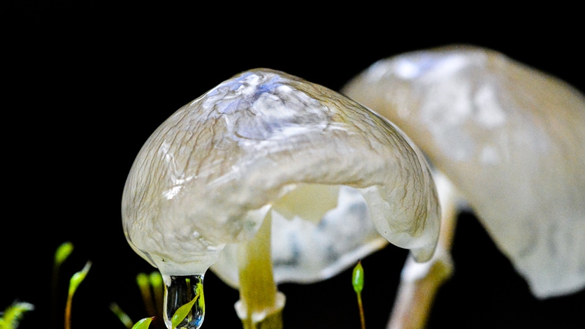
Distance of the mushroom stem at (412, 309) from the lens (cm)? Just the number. 9.3
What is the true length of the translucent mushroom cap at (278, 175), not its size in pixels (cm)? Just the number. 2.0
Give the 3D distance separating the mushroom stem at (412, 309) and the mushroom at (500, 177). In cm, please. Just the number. 1.9
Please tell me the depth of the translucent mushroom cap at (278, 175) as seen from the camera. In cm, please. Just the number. 5.6
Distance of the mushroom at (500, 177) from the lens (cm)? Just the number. 8.1
